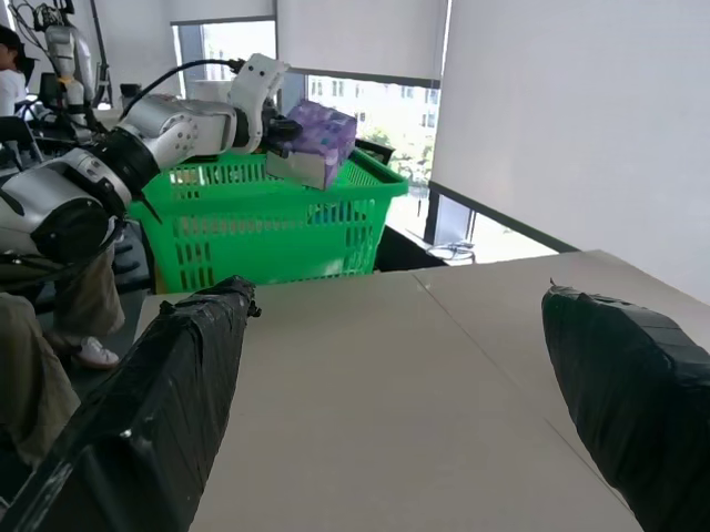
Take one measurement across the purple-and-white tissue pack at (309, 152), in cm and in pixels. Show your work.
Real size ≈ 11.0 cm
Edges: (298, 181), (328, 108)
Size in pixels = √((328 - 298)² + (181 - 108)²) = 79 px
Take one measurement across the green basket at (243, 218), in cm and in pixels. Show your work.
Real size ≈ 32.6 cm
Edges: (145, 228), (389, 205)
Size in pixels = √((389 - 145)² + (228 - 205)²) = 245 px
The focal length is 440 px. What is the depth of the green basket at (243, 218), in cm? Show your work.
Depth = focal length · real size / size in pixels = 440 · 32.6 / 245 = 58.5 cm
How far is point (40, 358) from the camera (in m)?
0.939
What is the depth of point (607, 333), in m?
0.077
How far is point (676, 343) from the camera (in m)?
0.068
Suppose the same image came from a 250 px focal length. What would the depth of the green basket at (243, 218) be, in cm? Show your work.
Depth = focal length · real size / size in pixels = 250 · 32.6 / 245 = 33.3 cm
